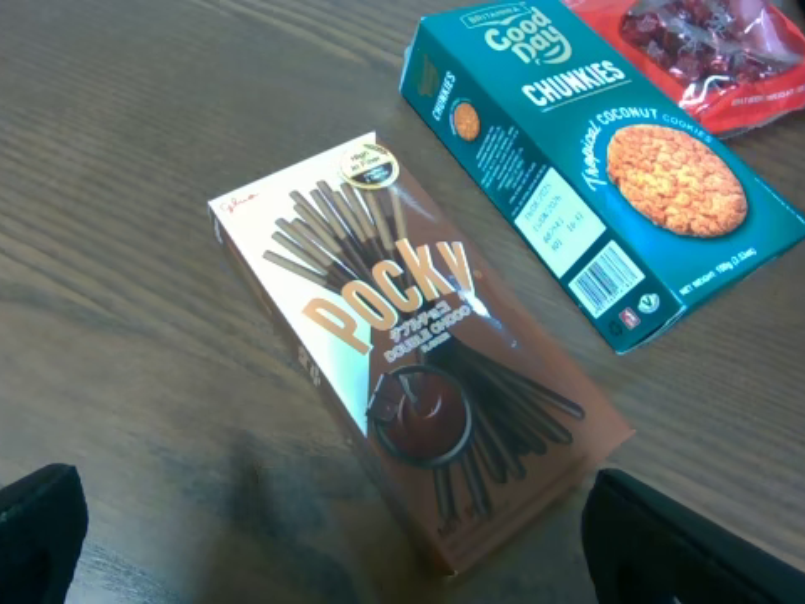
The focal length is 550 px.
[request] distance left right from fingers to the Pocky box at (420, 363)? Tell me briefly.
[reply] Maybe 1.1 inches right.
[request] By how much should the gripper move forward to bring its tips level with the Pocky box at (420, 363)? Tell me briefly.
[reply] Roughly 3.1 inches ahead of the tips.
